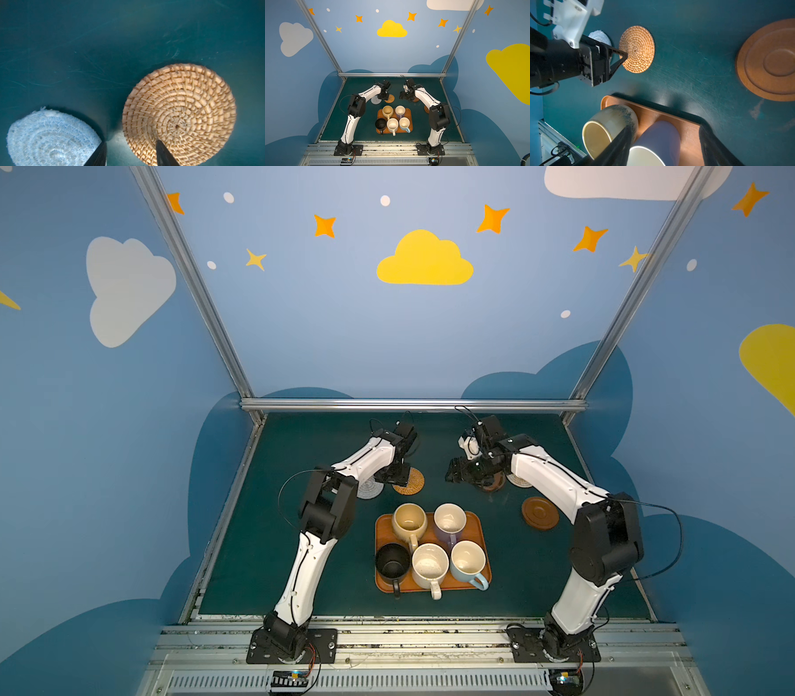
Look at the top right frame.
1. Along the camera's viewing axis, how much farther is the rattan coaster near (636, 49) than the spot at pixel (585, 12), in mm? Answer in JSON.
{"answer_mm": 97}
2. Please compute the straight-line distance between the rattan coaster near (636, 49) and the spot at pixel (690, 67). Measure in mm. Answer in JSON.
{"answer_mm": 134}
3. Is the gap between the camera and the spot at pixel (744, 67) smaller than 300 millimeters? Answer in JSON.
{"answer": true}
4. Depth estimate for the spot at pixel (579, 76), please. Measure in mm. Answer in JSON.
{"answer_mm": 157}
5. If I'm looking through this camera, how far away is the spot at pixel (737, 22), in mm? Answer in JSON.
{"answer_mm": 157}
